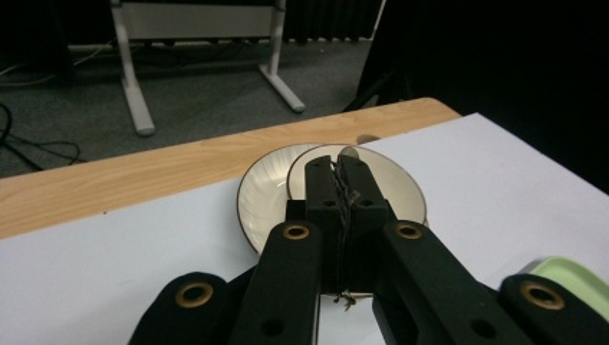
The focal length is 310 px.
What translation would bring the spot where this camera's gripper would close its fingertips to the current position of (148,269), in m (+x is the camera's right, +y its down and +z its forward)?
(-0.133, 0.069, 0.132)

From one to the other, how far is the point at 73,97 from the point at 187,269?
1.569 meters

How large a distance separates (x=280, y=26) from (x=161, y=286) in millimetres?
1665

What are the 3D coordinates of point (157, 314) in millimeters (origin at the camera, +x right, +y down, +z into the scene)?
(-25, 24, 52)

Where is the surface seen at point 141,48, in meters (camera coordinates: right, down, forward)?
(-0.976, -0.746, 1.852)

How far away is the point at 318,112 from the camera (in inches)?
65.90

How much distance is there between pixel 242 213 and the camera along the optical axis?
0.869 ft

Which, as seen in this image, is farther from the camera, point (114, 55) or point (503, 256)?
point (114, 55)

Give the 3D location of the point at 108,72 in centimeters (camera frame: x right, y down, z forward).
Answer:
(-102.1, -52.2, 161.0)

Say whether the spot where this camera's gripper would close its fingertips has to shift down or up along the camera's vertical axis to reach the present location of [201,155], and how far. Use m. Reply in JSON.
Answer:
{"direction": "up", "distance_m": 0.028}

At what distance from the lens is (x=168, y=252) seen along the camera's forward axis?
0.852 feet

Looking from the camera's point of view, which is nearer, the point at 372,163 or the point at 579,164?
the point at 372,163

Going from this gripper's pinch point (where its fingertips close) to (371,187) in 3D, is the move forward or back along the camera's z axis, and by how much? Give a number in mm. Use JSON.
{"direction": "back", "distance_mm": 23}

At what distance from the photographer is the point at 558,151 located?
84.0 cm

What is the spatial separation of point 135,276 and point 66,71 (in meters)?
1.407

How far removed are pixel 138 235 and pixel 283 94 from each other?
1509 mm

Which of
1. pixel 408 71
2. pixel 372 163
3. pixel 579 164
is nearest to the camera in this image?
pixel 372 163

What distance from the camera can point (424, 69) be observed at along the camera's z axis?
4.064 feet

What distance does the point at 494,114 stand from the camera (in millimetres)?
988

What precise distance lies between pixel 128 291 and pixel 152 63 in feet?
5.975

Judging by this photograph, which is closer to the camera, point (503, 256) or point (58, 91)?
point (503, 256)

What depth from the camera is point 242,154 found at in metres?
0.397

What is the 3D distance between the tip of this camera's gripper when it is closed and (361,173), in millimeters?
17

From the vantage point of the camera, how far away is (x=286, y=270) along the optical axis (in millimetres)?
61

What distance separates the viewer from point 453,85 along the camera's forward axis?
112.0 cm

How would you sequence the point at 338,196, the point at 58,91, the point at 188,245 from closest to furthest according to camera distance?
1. the point at 338,196
2. the point at 188,245
3. the point at 58,91

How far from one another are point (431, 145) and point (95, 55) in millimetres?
1864
